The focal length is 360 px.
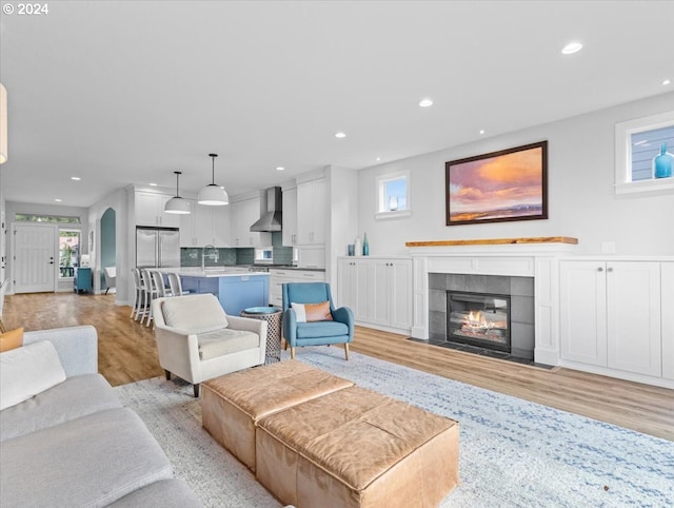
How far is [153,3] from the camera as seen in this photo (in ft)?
7.17

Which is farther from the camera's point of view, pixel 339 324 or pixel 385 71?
pixel 339 324

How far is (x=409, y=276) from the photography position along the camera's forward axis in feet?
17.3

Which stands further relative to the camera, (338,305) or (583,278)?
(338,305)

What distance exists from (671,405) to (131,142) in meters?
6.37

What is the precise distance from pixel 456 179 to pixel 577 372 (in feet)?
9.13

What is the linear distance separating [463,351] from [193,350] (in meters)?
3.09

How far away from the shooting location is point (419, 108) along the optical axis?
12.6ft

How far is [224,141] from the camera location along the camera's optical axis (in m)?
4.98

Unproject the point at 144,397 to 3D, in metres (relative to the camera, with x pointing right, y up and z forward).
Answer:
(-1.57, -1.17, 2.98)

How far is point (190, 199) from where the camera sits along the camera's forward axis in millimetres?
8695

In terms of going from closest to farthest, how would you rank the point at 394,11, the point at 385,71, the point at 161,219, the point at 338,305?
1. the point at 394,11
2. the point at 385,71
3. the point at 338,305
4. the point at 161,219

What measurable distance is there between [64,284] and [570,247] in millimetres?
13760

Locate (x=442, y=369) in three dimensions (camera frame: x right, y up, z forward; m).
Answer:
(1.08, -1.18, 3.72)

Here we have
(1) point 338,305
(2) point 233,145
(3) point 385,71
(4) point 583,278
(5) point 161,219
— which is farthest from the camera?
(5) point 161,219

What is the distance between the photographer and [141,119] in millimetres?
4094

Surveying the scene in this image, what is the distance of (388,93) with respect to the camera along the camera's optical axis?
3.48 meters

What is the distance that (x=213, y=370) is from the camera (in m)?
3.07

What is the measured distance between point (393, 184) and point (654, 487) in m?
4.96

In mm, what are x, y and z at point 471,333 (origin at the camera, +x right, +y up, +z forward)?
(1726, -1022, 4691)

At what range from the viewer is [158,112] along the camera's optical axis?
12.7ft

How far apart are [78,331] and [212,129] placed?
292 centimetres
